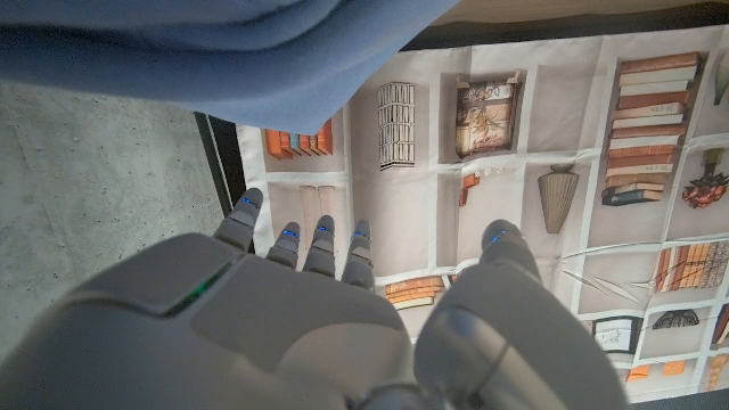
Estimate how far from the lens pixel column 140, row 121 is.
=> about 51 cm
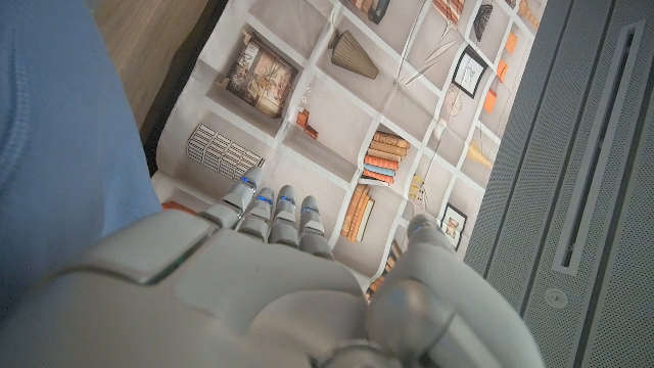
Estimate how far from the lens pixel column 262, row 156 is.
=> about 46 cm
